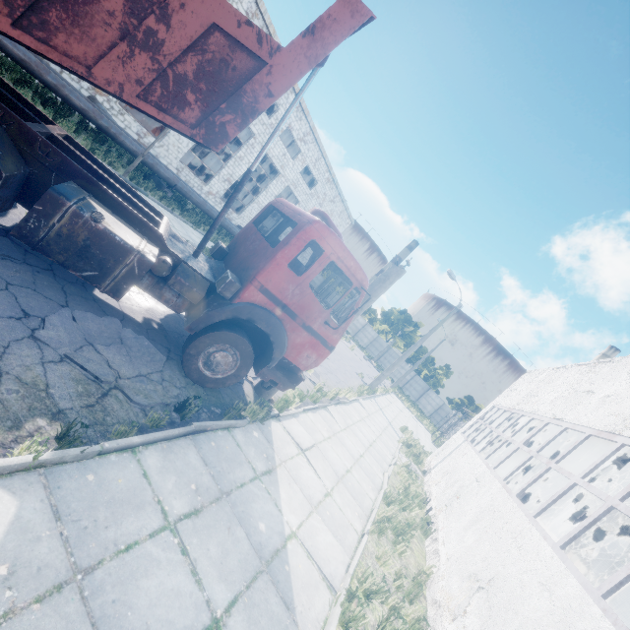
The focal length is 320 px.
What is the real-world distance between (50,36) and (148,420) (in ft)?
14.5

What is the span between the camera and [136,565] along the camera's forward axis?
290 cm

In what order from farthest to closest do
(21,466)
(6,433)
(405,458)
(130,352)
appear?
(405,458)
(130,352)
(6,433)
(21,466)

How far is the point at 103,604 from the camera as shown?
8.24 ft

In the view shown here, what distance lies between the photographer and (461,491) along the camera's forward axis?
10.2m

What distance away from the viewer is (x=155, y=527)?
3297 mm

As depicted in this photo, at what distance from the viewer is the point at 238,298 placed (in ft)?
17.3

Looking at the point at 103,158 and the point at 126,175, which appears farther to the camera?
the point at 126,175

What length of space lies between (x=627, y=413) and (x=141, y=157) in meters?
17.8

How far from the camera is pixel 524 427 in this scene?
11.1 m

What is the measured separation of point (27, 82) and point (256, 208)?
58.7ft

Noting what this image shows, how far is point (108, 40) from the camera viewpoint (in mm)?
3385

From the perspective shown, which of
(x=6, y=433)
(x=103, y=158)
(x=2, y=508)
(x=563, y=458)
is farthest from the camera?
(x=103, y=158)

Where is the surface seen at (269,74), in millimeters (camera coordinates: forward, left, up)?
(3951, 574, 3019)

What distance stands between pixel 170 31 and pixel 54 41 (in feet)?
3.81

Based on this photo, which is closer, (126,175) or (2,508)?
(2,508)

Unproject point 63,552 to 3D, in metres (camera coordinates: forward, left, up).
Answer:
(2.56, 2.04, -1.93)

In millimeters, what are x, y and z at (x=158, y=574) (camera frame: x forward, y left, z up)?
(2988, 1480, -2461)

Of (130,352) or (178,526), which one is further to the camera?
(130,352)

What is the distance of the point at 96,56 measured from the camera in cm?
341

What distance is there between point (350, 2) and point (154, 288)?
4.77 m

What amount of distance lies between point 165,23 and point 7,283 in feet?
12.4

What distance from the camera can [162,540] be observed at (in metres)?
3.25
